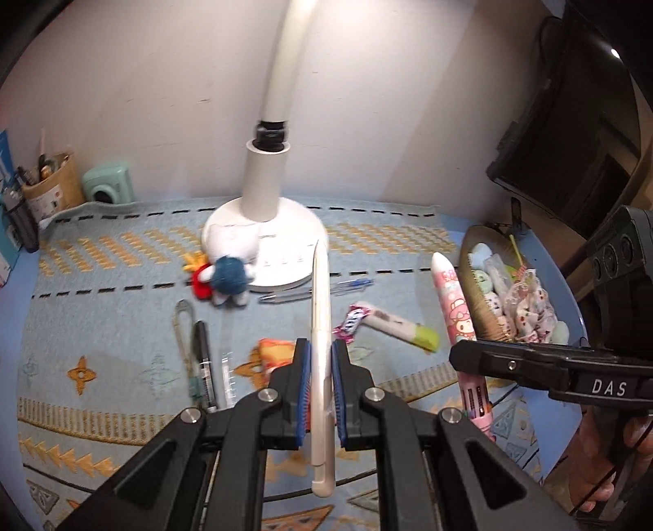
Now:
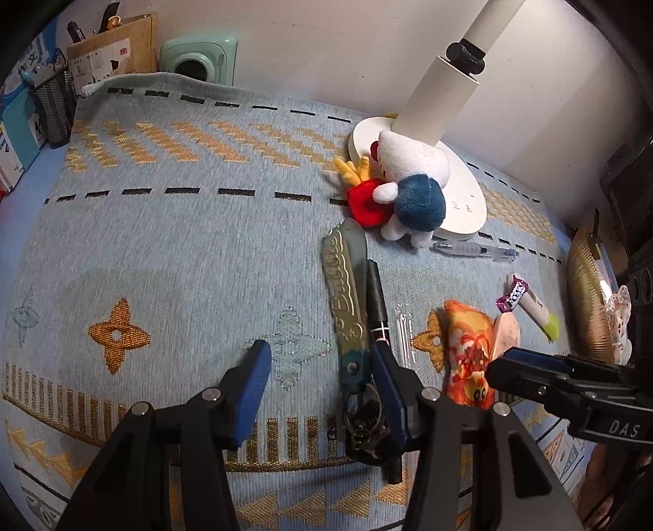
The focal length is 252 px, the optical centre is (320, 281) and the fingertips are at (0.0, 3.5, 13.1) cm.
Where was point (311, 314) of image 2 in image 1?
[170, 357]
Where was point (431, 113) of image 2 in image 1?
[255, 192]
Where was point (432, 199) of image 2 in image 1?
[227, 273]
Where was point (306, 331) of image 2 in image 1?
[167, 367]
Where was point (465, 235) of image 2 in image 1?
[291, 283]
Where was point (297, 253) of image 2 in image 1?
[164, 322]
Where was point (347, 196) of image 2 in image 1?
[192, 279]
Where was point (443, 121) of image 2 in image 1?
[268, 194]
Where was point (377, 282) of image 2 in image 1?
[203, 336]
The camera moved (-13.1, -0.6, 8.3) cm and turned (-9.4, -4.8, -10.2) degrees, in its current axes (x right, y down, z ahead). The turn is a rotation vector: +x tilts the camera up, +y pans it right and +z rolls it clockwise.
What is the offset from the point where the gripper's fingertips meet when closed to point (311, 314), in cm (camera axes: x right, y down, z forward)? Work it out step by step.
Match in image 1: (170, 357)
Lens distortion: too large to triangulate
Estimated depth ≈ 14.1 cm
Right of the camera = (x − centre x) × depth ÷ focal length = (311 − 320) × 14.1 ÷ 252 = -0.5 cm
Down from the camera = (y − centre y) × depth ÷ focal length = (314 − 281) × 14.1 ÷ 252 = 1.8 cm
Offset = (right, down, depth) − fingertips = (-0.5, 1.8, 14.1) − (0.0, 3.5, 13.1) = (-0.5, -1.7, 1.0) cm
Would closing now pinch that exact spot? maybe
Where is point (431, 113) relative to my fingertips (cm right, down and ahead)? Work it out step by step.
Match in image 1: (255, 192)
Lens distortion: too large to triangulate
Estimated depth ≈ 17.5 cm
Right of the camera ≈ 10.2 cm
Down from the camera ≈ -15.4 cm
Offset = (right, down, depth) − fingertips = (10.2, -15.4, 17.5) − (0.0, 3.5, 13.1) = (10.2, -18.9, 4.4) cm
Would closing now pinch that exact spot? no
